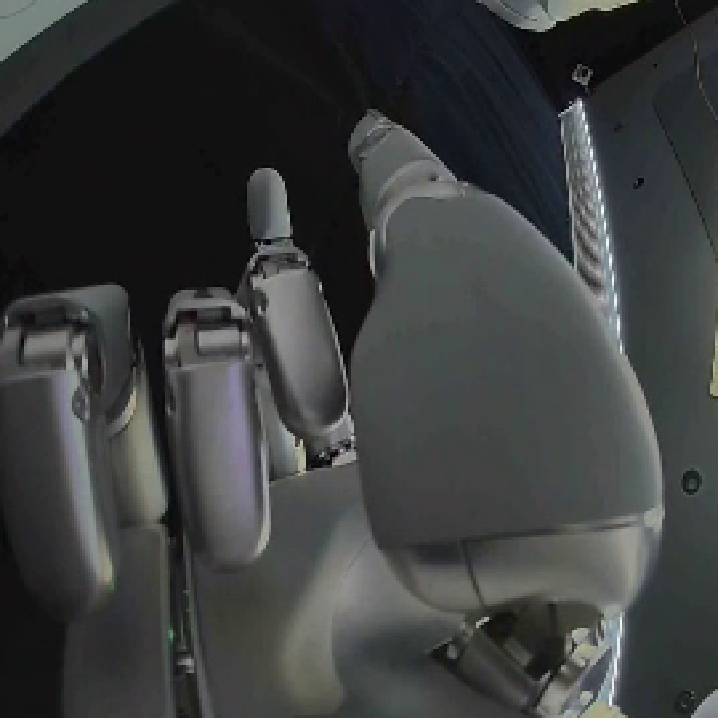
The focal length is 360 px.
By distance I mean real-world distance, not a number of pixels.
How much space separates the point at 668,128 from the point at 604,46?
0.967 meters

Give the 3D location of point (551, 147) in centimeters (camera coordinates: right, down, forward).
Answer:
(137.9, -113.5, 211.5)

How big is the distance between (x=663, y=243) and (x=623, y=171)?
605 mm

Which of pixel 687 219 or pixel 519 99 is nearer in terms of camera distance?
pixel 687 219

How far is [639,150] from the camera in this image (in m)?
1.600

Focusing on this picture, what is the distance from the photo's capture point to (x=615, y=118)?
186.8 centimetres

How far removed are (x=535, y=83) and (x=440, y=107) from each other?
1.595m

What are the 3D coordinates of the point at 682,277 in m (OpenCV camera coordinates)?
(1.424, -0.199, 1.190)

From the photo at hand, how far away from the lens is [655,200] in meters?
1.419

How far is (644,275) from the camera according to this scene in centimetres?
137.1

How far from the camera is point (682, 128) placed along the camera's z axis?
1.342 metres

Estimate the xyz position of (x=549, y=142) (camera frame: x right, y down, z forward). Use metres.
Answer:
(1.352, -1.158, 2.098)

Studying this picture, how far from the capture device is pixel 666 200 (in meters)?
1.360

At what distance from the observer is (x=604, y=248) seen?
1643mm

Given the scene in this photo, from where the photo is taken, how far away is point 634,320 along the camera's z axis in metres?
1.351

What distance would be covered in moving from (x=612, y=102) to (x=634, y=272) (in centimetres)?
135.2

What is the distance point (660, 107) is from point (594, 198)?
0.687 meters

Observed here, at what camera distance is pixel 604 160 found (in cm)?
184.3

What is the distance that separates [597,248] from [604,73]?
58.08 inches
